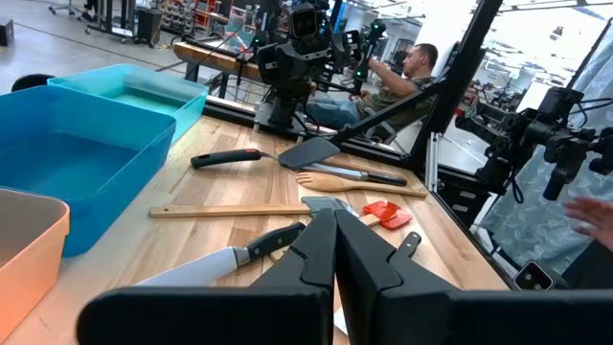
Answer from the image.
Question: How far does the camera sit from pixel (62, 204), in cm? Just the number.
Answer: 22.4

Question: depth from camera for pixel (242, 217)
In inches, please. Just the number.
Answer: 16.1

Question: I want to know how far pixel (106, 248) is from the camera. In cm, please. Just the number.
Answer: 29.8

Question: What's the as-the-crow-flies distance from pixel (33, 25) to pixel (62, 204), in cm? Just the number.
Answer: 503.9

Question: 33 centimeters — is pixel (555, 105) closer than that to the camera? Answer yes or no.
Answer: No.

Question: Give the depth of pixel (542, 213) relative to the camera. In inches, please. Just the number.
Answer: 88.1

